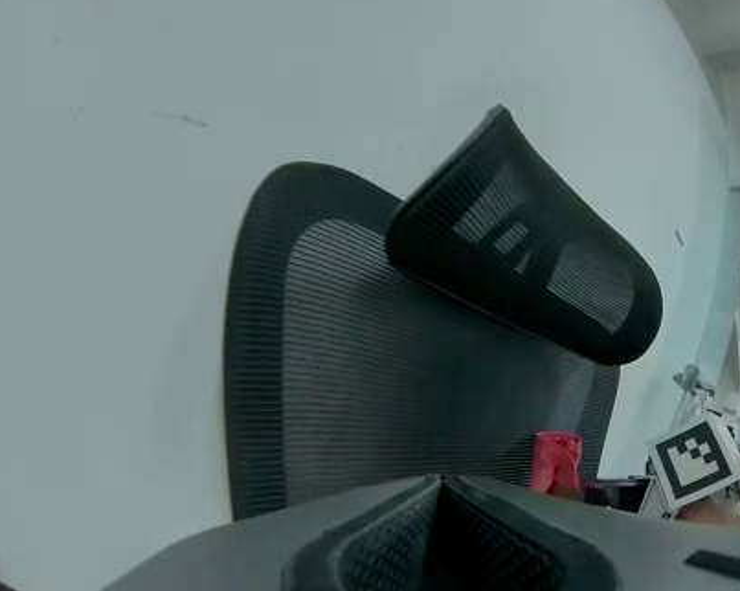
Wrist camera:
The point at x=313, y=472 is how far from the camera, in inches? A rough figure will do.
Approximately 7 inches.
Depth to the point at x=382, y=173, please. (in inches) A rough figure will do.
The point at x=382, y=173 sits about 12 inches away.
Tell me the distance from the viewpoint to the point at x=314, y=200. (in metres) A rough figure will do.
0.22 metres from the camera.
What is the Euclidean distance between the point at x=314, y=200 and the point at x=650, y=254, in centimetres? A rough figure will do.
Looks like 77 centimetres.
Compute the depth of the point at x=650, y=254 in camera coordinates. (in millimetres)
Its depth is about 470 millimetres.
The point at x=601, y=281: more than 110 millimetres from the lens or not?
Yes.
